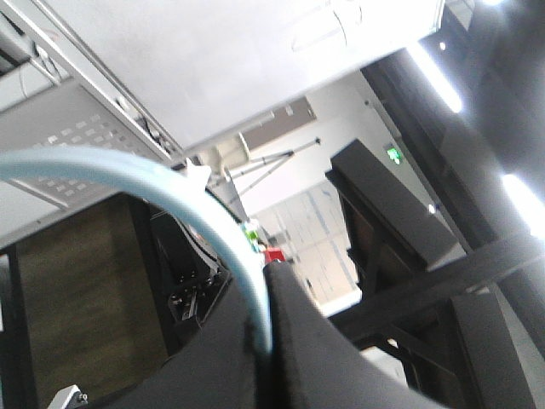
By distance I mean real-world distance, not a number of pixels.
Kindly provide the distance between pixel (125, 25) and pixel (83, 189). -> 620 mm
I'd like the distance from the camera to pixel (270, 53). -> 1055 mm
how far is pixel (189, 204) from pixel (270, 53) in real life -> 1038 mm
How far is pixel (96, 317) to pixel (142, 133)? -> 620 mm
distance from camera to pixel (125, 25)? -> 909 mm
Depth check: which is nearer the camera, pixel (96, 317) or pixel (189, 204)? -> pixel (189, 204)
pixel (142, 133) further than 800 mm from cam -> yes
